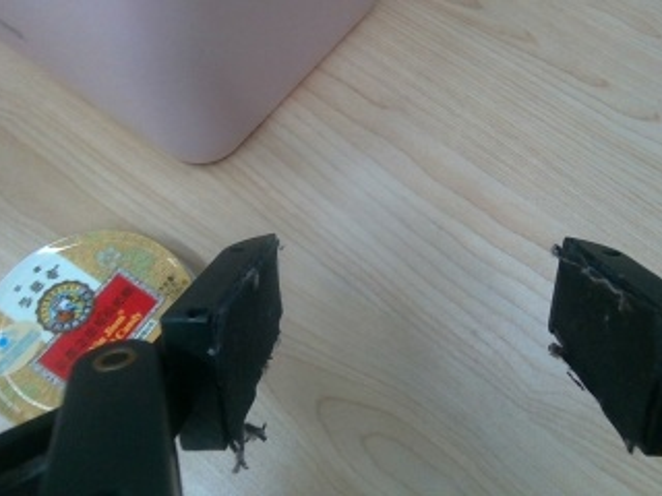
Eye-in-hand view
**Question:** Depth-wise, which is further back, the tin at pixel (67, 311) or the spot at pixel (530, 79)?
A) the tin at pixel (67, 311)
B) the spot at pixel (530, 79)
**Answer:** B

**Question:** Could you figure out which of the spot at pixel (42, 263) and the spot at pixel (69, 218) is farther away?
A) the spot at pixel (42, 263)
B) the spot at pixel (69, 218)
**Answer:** B

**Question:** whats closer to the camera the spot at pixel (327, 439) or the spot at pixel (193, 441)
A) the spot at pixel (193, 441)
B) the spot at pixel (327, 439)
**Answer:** A

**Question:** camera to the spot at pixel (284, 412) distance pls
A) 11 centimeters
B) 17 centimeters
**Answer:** B

